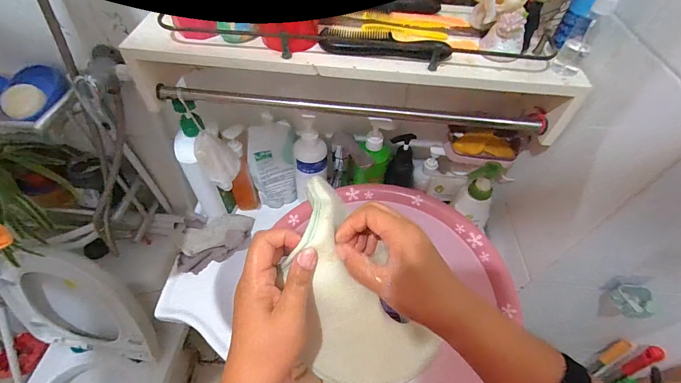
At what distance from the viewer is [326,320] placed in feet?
1.064

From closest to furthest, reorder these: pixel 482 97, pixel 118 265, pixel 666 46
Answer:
pixel 666 46
pixel 482 97
pixel 118 265

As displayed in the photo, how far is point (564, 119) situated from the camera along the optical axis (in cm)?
46.4

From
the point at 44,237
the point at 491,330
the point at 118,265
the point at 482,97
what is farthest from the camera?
the point at 118,265

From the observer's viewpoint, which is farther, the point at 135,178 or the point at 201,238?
the point at 135,178

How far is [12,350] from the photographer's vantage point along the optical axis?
3.632 feet

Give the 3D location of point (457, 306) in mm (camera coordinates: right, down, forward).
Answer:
(96, 95, 271)

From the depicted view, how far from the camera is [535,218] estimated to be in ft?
1.996

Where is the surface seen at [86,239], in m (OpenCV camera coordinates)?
(-0.606, 0.115, 0.791)

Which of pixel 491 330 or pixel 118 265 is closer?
pixel 491 330

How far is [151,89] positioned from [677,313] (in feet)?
3.224

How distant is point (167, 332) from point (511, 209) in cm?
95.2

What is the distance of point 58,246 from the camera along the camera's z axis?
74.9cm

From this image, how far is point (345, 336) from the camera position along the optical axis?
33.6 centimetres

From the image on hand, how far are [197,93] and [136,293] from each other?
0.617 metres

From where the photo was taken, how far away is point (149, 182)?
816mm

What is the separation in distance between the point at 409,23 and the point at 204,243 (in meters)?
0.526

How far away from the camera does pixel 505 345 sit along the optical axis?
0.261 m

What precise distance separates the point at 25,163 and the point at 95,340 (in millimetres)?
628

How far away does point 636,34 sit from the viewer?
36.7cm

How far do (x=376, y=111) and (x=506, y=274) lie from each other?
1.021 ft

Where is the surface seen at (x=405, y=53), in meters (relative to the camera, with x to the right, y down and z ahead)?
(0.087, -0.185, 0.442)

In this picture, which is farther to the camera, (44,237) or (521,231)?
(44,237)
